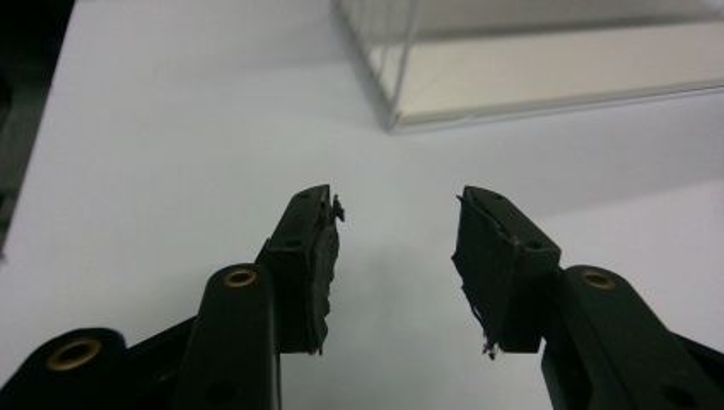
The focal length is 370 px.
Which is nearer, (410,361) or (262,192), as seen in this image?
(410,361)

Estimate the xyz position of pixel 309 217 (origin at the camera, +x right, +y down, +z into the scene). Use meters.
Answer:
(-0.013, 0.003, 0.091)

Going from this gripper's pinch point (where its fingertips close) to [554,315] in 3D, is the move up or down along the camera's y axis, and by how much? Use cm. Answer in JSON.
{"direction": "down", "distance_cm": 2.0}

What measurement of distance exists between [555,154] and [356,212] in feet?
0.489

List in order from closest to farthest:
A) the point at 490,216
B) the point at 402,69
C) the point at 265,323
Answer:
the point at 265,323 → the point at 490,216 → the point at 402,69

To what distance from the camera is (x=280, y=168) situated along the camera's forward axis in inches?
9.07

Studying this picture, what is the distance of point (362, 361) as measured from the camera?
0.163m

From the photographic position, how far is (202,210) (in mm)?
207

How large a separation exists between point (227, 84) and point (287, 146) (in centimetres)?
8.2

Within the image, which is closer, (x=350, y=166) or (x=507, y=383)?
(x=507, y=383)

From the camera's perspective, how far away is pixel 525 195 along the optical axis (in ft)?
0.755

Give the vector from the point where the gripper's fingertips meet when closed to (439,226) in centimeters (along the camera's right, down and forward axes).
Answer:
(3.4, 1.0, 10.0)

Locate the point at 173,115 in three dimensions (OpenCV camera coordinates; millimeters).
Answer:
(-130, -62, 253)

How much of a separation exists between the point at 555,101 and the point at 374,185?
160mm

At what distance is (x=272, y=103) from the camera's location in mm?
268

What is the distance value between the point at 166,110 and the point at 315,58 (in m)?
0.122

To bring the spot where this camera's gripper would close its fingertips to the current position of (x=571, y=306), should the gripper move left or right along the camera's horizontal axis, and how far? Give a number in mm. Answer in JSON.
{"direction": "right", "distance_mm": 28}

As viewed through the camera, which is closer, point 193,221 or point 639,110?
point 193,221

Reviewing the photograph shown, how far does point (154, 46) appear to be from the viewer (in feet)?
0.988

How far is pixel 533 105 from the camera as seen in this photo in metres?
0.271

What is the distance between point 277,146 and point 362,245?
0.301ft

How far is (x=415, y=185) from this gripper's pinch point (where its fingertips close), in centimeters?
12.1

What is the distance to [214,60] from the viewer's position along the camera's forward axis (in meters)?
0.295

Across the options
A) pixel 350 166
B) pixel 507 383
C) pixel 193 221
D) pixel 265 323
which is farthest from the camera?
pixel 350 166

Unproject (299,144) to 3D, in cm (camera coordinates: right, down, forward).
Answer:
(-4.1, -4.0, 24.4)

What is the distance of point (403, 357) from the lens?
0.543ft

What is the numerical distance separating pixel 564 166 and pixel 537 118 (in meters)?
0.049
